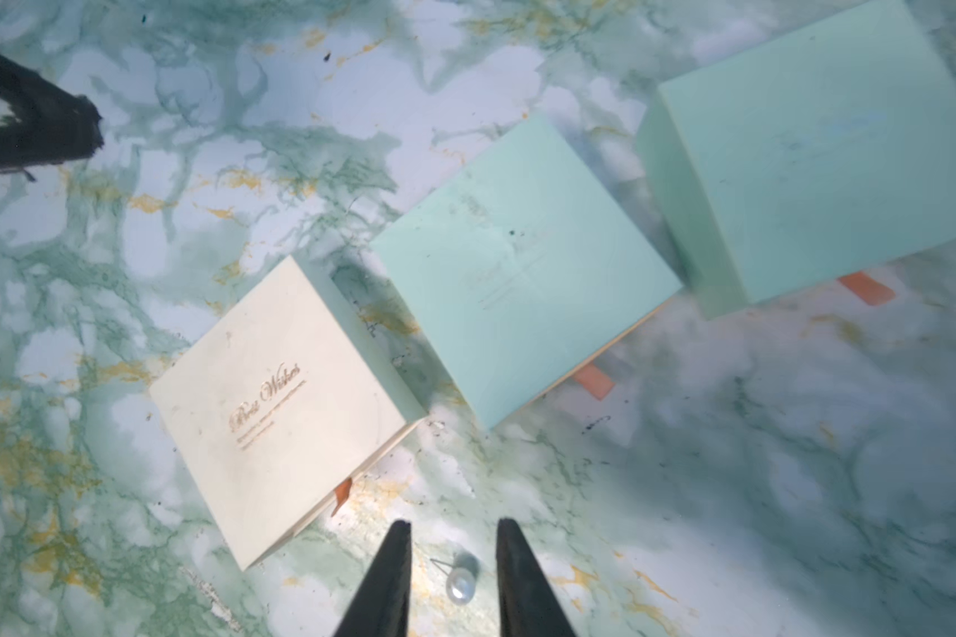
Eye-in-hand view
> If a hook dragged the cream drawer-style jewelry box seen at column 286, row 403 horizontally until it reached the nearer side edge of the picture, would it move right or left?
Left
> If the camera pans steadily, which direction, right or left, keeps the cream drawer-style jewelry box seen at column 286, row 403 in view the longest?
Left
